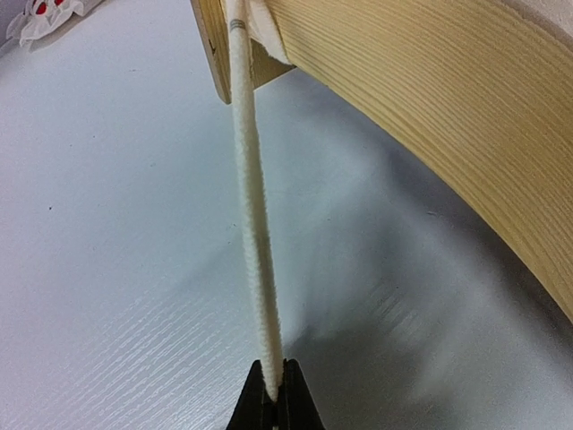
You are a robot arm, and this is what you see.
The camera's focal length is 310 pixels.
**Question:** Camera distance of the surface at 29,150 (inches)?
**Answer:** about 6.6 in

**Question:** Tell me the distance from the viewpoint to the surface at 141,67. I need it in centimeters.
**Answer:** about 18.8 cm

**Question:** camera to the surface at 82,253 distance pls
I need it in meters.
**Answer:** about 0.129 m

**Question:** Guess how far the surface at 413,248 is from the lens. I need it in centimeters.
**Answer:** about 12.0 cm

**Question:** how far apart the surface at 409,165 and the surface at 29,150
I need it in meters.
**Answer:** about 0.246 m

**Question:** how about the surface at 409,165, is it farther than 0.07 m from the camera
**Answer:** yes

